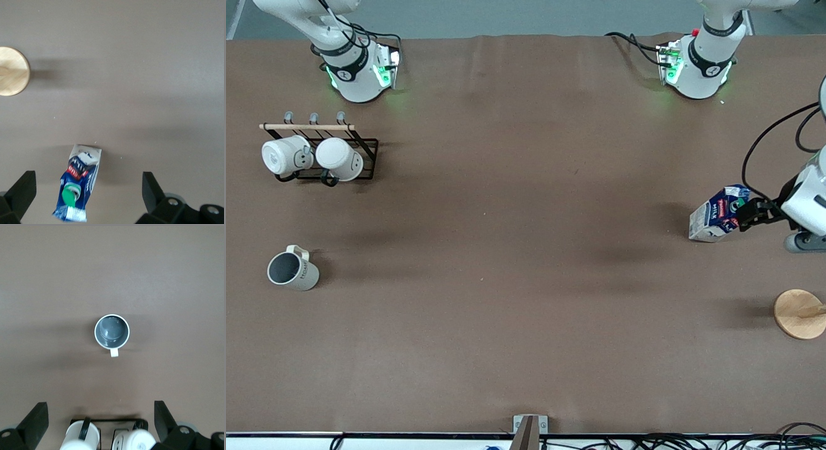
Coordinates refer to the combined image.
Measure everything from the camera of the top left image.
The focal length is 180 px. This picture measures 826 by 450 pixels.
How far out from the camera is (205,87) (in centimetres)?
48.4

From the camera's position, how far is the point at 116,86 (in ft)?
1.559

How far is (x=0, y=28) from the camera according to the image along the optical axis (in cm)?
44.5

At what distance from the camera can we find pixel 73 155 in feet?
1.287

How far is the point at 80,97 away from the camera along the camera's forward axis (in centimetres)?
47.6

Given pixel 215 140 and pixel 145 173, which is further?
pixel 215 140

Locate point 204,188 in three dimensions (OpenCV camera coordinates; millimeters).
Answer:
(260, 216, 523)

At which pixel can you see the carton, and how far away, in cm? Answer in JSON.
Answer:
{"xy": [78, 183], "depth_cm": 31.6}

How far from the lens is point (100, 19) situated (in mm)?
451

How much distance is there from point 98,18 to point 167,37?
181 millimetres

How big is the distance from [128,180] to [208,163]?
226mm

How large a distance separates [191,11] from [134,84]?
22.2cm

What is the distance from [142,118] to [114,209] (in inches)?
11.05

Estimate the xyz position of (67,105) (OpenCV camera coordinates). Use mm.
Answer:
(-118, -17, 478)

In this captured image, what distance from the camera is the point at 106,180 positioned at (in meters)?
0.511

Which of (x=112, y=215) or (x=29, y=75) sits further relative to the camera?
(x=112, y=215)

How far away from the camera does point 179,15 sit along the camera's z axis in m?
0.457

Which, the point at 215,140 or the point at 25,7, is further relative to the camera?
the point at 215,140
